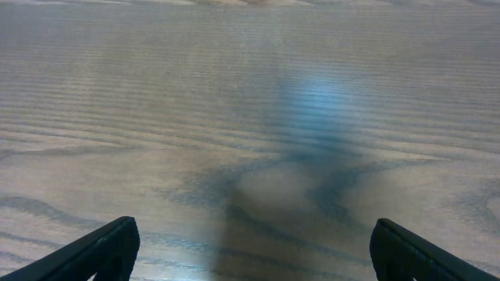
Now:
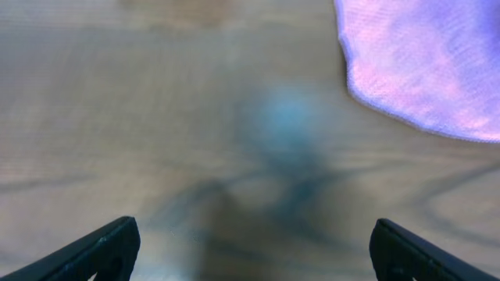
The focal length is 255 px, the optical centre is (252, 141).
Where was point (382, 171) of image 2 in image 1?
[431, 166]
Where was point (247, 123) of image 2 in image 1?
[285, 106]
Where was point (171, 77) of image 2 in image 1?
[210, 56]
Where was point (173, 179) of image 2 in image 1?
[208, 159]
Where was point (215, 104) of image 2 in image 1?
[253, 86]
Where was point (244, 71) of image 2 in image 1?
[285, 52]
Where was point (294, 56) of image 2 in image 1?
[340, 38]
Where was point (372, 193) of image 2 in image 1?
[418, 188]
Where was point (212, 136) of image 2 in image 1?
[249, 117]
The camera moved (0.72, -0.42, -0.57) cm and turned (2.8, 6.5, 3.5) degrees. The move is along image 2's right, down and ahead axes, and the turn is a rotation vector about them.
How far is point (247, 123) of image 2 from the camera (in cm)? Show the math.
Same point in image 1: (285, 106)
Lens distortion: small
Corrected for the turn = (285, 106) rotated by (-2.8, -6.5, -3.5) degrees = (254, 118)
Parallax in x = 254 - 247 = 7 px, too small to triangulate
Depth ≈ 23.8 cm
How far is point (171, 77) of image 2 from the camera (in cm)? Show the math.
Same point in image 1: (210, 56)
Lens distortion: small
Corrected for the turn = (210, 56) rotated by (-2.8, -6.5, -3.5) degrees = (176, 71)
Parallax in y = 71 - 77 = -6 px, too small to triangulate
Depth ≈ 26.1 cm
